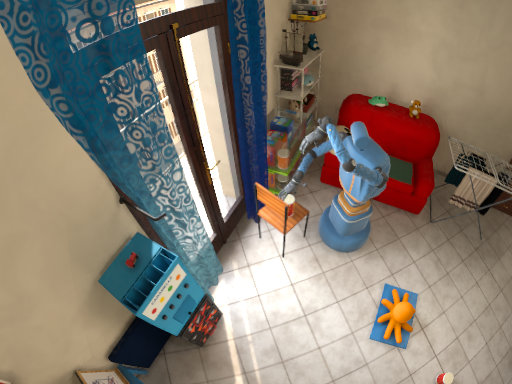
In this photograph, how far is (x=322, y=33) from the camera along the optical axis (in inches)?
100.03

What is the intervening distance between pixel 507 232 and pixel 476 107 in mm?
1885

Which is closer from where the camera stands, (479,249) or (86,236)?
(86,236)

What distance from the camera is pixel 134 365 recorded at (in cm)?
142.8

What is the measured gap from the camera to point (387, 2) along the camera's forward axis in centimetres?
186.2

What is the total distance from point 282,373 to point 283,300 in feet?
2.245

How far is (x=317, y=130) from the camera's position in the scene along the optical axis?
1451mm

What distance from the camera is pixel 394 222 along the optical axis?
2.531m

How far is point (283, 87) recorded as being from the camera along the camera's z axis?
2.460 metres

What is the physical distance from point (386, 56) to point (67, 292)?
3.650m

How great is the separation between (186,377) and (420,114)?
3732 millimetres

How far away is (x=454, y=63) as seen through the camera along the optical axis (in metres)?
1.900

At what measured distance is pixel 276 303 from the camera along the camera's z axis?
206.0cm

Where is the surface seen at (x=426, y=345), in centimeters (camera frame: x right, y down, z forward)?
(160.1, 144.1, 155.9)

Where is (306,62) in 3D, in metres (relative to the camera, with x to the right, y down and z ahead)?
(0.514, -1.318, 2.197)

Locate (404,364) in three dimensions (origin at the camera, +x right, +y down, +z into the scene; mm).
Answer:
(1326, 1540, 1493)

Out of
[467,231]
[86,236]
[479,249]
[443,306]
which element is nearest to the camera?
[86,236]

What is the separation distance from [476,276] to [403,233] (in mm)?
1147

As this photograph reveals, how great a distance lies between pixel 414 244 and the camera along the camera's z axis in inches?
90.74

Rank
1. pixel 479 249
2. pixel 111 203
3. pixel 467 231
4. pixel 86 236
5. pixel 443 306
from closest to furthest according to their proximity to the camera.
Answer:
pixel 86 236, pixel 111 203, pixel 443 306, pixel 479 249, pixel 467 231

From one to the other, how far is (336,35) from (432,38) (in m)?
1.205

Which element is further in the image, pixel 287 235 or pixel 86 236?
pixel 287 235

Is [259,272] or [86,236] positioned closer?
[86,236]
